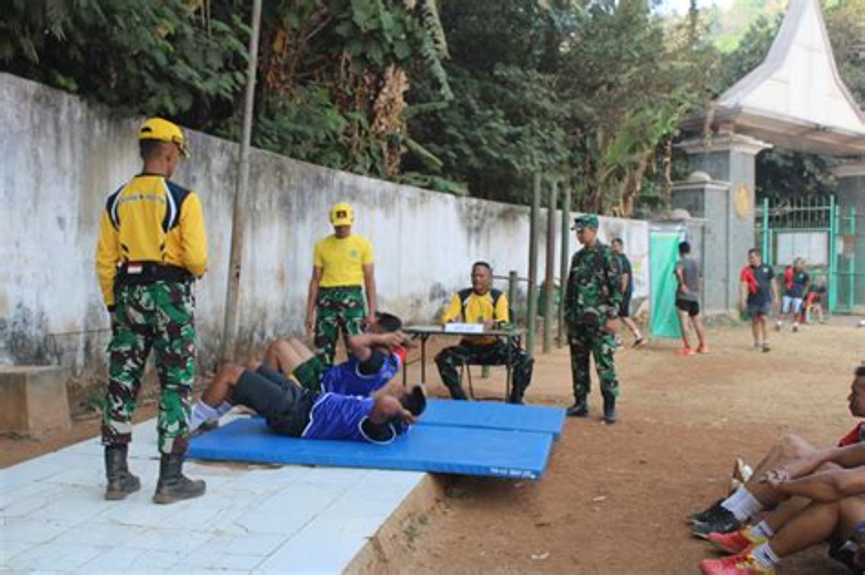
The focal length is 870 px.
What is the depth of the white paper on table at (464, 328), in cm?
727.7
